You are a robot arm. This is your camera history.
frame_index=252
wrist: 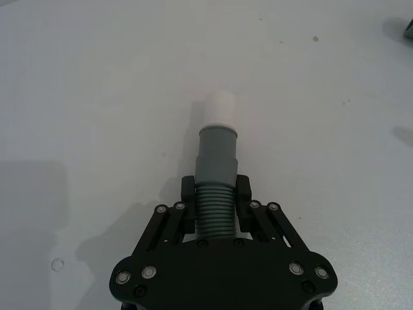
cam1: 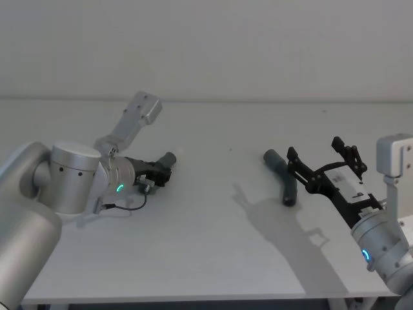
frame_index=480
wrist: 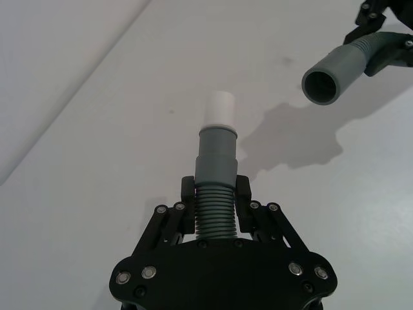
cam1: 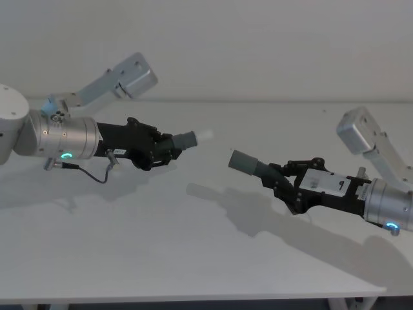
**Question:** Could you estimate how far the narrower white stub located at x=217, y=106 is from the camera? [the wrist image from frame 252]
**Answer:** Approx. 7.0 inches.

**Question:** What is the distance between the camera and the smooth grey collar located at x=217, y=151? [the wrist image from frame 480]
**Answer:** Approx. 6.2 inches.

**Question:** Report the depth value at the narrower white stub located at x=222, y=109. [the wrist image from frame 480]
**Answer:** Approx. 6.8 inches.

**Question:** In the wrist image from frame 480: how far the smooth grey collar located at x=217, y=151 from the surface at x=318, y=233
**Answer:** Approx. 6.7 inches.

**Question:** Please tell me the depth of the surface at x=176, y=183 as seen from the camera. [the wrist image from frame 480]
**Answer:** Approx. 12.5 inches.

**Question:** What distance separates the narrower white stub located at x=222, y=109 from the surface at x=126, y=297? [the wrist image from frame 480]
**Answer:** Approx. 4.8 inches.

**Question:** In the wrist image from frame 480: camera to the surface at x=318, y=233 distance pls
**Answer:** Approx. 10.2 inches.

